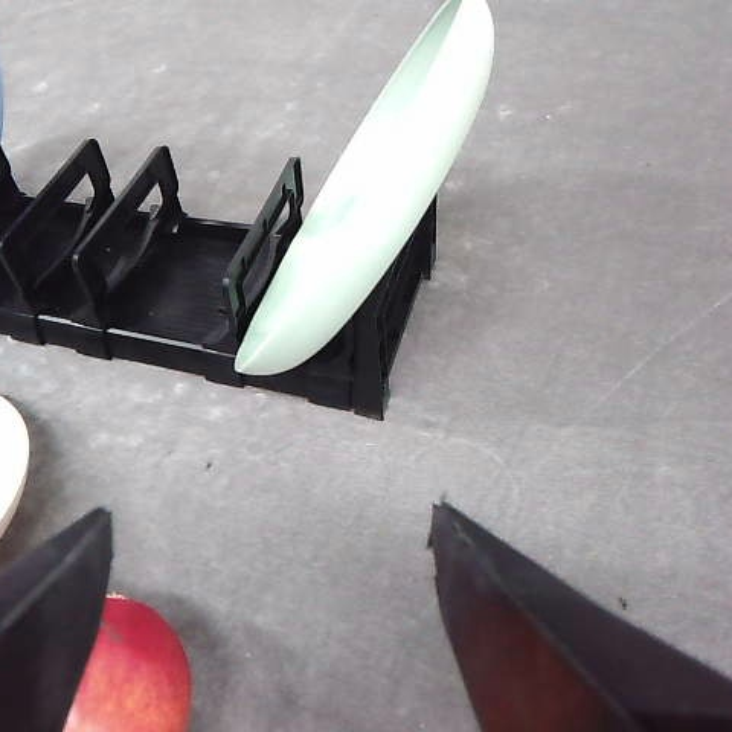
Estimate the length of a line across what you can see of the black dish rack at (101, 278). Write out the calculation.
Actual span ~ 12.6 cm
Edges: (113, 357), (157, 148)
Span in the image = sqrt((157 - 113)**2 + (357 - 148)**2) = 214 px
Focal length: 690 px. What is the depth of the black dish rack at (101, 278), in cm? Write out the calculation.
Distance from the camera = focal length * actual span / span in the image = 690 * 12.6 / 214 = 40.6 cm
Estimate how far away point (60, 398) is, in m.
0.399
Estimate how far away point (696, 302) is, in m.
0.373
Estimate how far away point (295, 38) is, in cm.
62.5
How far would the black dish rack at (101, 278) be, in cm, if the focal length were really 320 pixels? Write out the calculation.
Distance from the camera = focal length * actual span / span in the image = 320 * 12.6 / 214 = 18.8 cm
